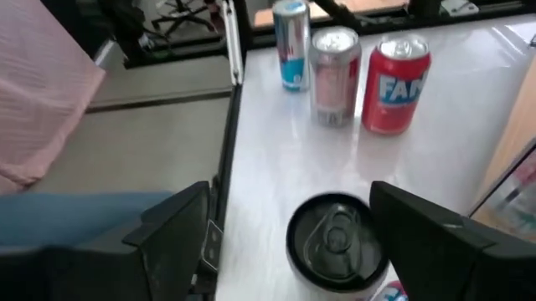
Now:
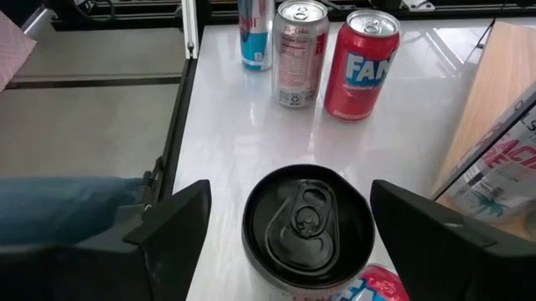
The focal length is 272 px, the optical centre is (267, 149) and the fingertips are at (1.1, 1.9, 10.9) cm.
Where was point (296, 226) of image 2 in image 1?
[327, 243]
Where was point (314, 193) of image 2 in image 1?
[342, 216]
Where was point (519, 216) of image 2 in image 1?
out of view
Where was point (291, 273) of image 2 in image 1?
[325, 281]
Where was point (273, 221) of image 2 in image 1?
[310, 238]
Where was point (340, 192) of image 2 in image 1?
[363, 214]
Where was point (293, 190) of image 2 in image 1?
[326, 212]
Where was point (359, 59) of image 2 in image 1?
[391, 81]
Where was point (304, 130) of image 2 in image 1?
[343, 145]
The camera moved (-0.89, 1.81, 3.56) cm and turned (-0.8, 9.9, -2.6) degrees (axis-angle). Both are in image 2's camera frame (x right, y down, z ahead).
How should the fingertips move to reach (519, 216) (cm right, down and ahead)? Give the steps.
Match in image 1: out of view, so can't triangulate
Estimated depth: about 22.4 cm
Right of the camera: about 21.0 cm
Down from the camera: about 5.6 cm
From the fingertips = (right, down, depth) - fingertips = (21.0, 5.6, 22.4) - (1.1, 1.9, 10.9) = (19.9, 3.7, 11.5) cm
Between the fingers? no
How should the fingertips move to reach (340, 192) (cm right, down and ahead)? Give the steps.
Match in image 1: (363, 214)
Lens distortion: small
Corrected for the turn = (363, 214) rotated by (0.8, -9.9, 2.6) degrees = (310, 210)
Parallax in x = 310 - 340 = -30 px
Pixels from centre = 310 - 267 = 43 px
Depth = (focal length * move right - pixels from centre * move ahead) / parallax = (272 * (-0.89) - 43 * 3.56) / (-30) = (-242.08 - 153.08) / (-30) = -395.16 / (-30) = 13.2 cm
Right of the camera = (x - centre x) * depth / focal length = (340 - 267) * 13.2 / 272 = 3.5 cm
Down from the camera = (y - centre y) * depth / focal length = (192 - 149) * 13.2 / 272 = 2.1 cm
From the fingertips = (right, down, depth) - fingertips = (3.5, 2.1, 13.2) - (1.1, 1.9, 10.9) = (2.4, 0.2, 2.3) cm
Between the fingers? no
